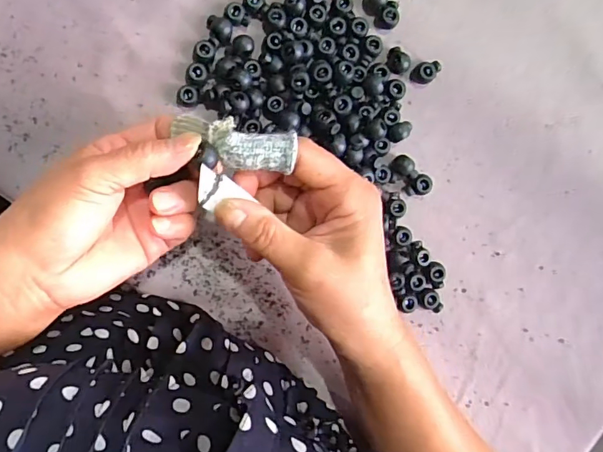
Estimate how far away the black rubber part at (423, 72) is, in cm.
34.4
